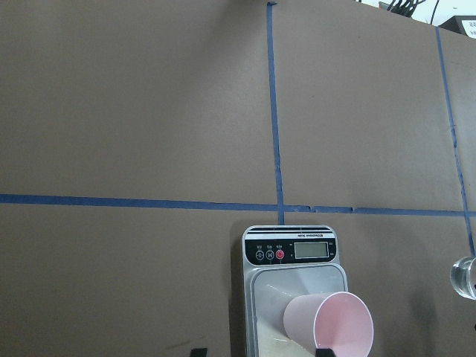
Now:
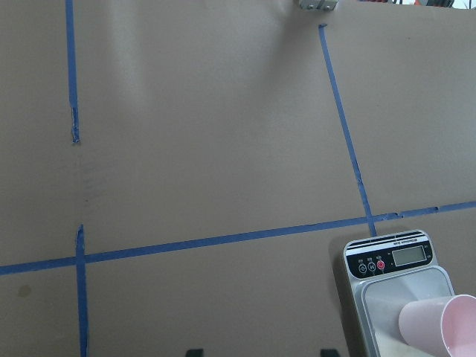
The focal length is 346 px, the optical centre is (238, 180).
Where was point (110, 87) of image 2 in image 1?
[17, 15]
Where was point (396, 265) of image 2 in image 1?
[296, 257]
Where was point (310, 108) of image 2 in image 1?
[241, 85]
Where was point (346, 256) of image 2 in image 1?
[244, 240]
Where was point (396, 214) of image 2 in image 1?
[308, 207]
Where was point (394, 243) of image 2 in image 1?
[298, 235]
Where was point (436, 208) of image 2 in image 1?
[351, 209]
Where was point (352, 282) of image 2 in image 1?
[246, 268]
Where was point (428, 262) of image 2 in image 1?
[329, 260]
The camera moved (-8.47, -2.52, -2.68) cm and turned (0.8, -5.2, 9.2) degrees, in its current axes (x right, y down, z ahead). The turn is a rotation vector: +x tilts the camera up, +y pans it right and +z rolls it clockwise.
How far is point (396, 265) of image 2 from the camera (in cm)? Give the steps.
Same point in image 1: (296, 257)
Lens distortion: small
Corrected for the turn = (296, 257) rotated by (-0.8, 5.2, -9.2) degrees = (341, 251)
Parallax in x = 341 - 396 = -55 px
Pixels from centre = 341 - 238 = 103 px
Depth = (focal length * move right - pixels from centre * move ahead) / parallax = (346 * (-8.47) - 103 * (-2.68)) / (-55) = (-2930.62 - (-276.04)) / (-55) = -2654.58 / (-55) = 48.3 cm
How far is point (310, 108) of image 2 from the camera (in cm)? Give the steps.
Same point in image 1: (241, 85)
Lens distortion: small
Corrected for the turn = (241, 85) rotated by (-0.8, 5.2, -9.2) degrees = (257, 88)
Parallax in x = 257 - 310 = -53 px
Pixels from centre = 257 - 238 = 19 px
Depth = (focal length * move right - pixels from centre * move ahead) / parallax = (346 * (-8.47) - 19 * (-2.68)) / (-53) = (-2930.62 - (-50.92)) / (-53) = -2879.7 / (-53) = 54.3 cm
